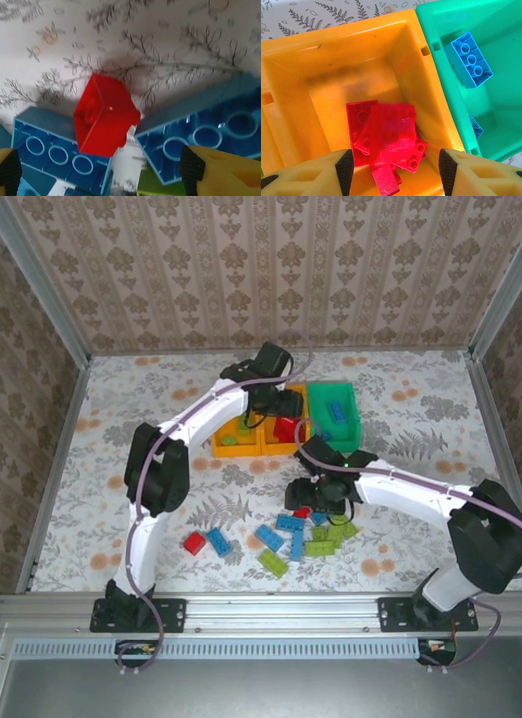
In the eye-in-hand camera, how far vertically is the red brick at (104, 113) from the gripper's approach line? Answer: up 0.6 centimeters
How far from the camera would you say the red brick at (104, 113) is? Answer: 11.0 centimeters
